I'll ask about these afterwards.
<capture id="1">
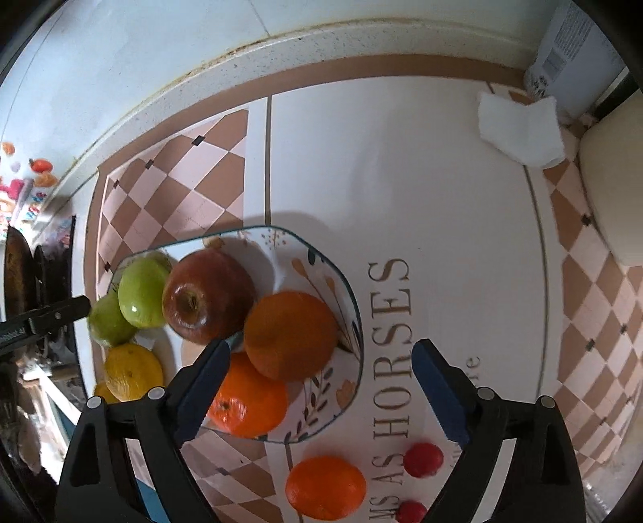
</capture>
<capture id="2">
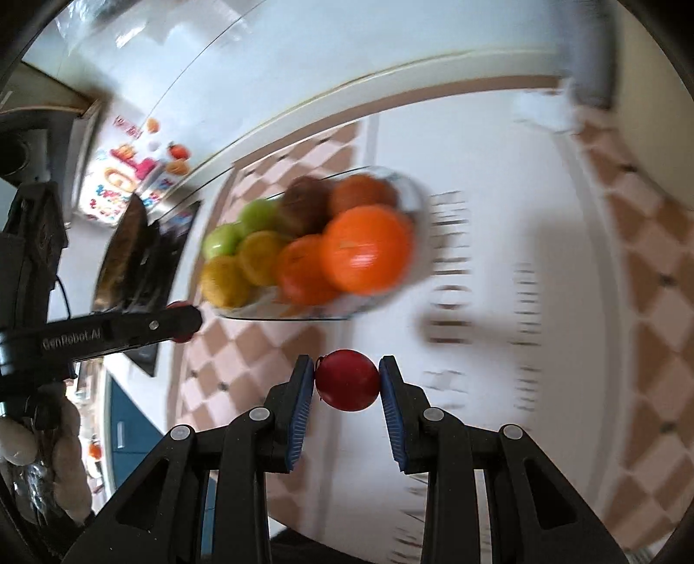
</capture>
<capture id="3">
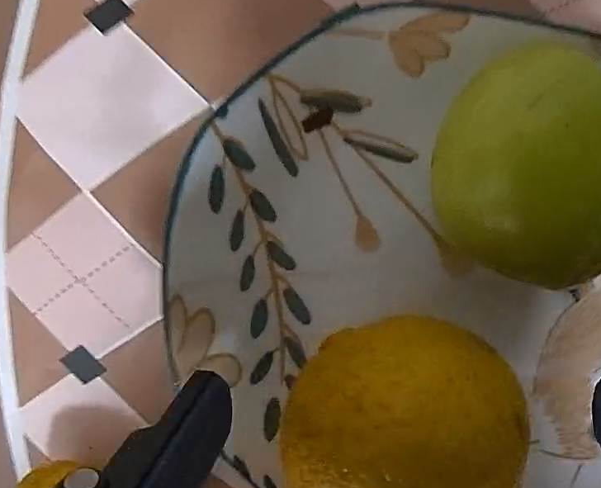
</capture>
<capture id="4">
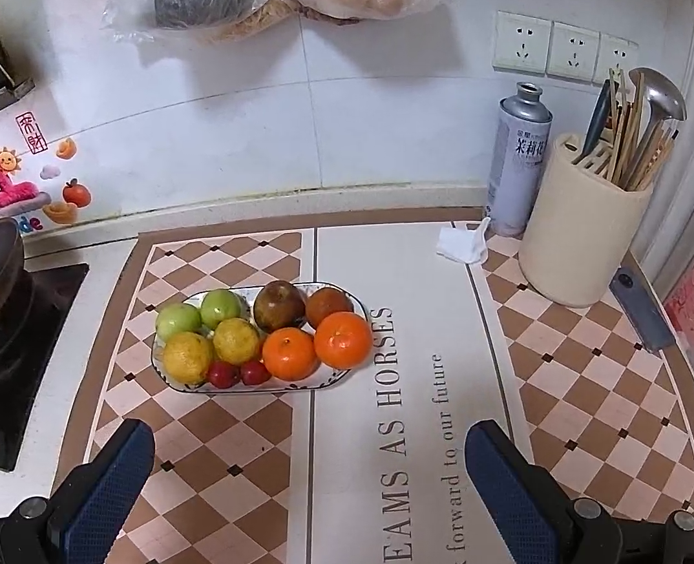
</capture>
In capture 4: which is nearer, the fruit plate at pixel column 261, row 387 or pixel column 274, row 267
the fruit plate at pixel column 261, row 387
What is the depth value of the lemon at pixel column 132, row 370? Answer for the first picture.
about 0.157 m
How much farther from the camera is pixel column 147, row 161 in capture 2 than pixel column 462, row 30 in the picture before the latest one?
0.348 m
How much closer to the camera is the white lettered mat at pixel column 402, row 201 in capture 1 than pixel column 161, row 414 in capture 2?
0.201 m
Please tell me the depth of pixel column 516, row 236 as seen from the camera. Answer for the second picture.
about 0.180 m
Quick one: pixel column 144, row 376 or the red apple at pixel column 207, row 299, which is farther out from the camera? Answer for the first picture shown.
pixel column 144, row 376
